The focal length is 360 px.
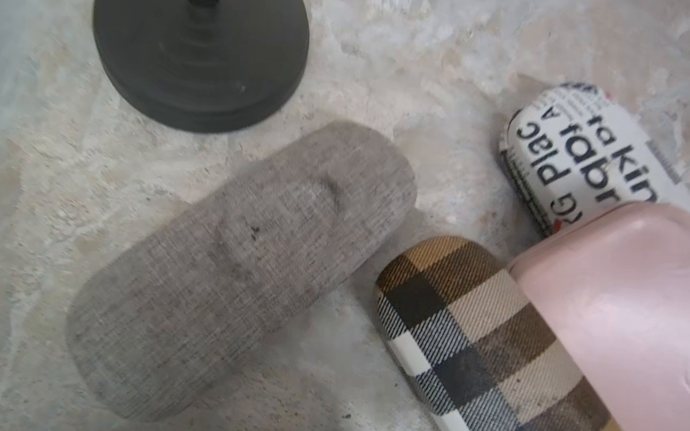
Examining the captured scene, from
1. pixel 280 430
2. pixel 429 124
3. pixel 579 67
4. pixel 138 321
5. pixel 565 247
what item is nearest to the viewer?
pixel 138 321

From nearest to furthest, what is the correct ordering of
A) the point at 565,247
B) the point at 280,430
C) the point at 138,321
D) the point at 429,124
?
the point at 138,321 → the point at 280,430 → the point at 565,247 → the point at 429,124

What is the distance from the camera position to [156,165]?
0.168 meters

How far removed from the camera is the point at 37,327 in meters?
0.131

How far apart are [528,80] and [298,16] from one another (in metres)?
0.149

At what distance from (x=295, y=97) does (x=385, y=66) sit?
0.196ft

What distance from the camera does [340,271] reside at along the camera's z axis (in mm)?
146

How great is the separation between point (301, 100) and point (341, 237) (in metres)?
0.089

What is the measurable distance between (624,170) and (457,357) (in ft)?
0.414

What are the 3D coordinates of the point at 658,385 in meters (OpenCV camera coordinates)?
(0.128, 0.067, 0.168)

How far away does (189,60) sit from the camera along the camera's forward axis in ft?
0.565

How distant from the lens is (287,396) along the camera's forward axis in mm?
153

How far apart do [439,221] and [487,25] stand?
134 mm

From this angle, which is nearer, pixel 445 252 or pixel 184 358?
pixel 184 358

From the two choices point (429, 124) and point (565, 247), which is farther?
point (429, 124)

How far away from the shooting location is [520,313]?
161 millimetres

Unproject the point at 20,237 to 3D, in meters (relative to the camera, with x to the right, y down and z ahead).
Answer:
(-0.146, 0.009, 0.139)

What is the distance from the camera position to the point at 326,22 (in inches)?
8.77

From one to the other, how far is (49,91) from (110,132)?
3.7 cm

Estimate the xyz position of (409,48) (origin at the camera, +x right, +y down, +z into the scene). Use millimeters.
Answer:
(36, -93, 234)

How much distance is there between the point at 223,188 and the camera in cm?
14.2

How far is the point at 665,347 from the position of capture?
0.170 meters

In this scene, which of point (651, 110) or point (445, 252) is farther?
point (651, 110)
